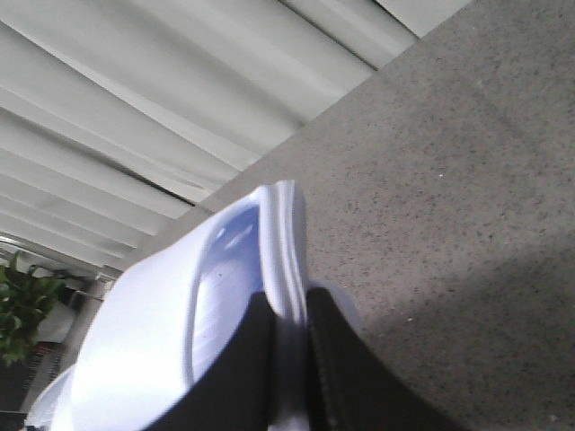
**Question:** Please report the distance between the lens and the spot at pixel column 301, row 324. A rough figure will do. Answer in a sentence.
**Answer:** It's about 10 cm away.

**Question:** Estimate the distance from the camera to the spot at pixel column 511, row 400. A rough figure will do. Tell me briefly.
**Answer:** Approximately 27 cm.

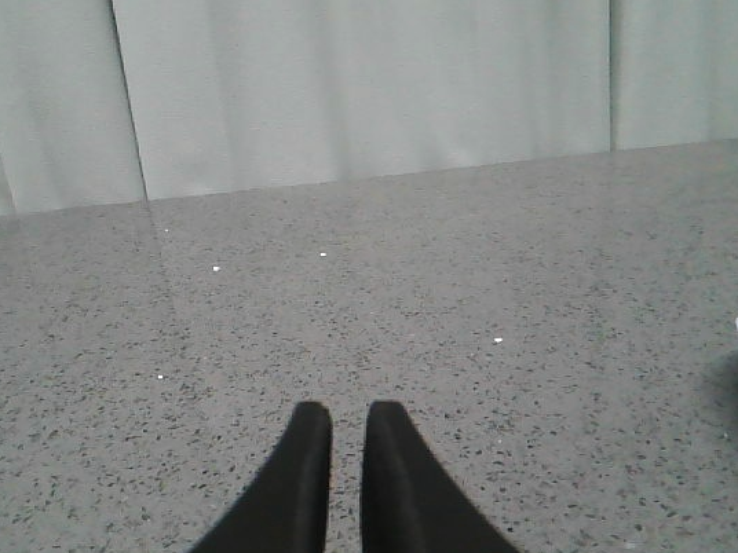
**Question:** Please report the distance between the lens and the spot at pixel column 33, row 231. A rough figure will do. Answer in a sentence.
**Answer:** It's about 57 cm away.

**Question:** Estimate the distance from the camera to the spot at pixel column 588, row 549. A rough figure will do. Tell me briefly.
**Answer:** Approximately 22 cm.

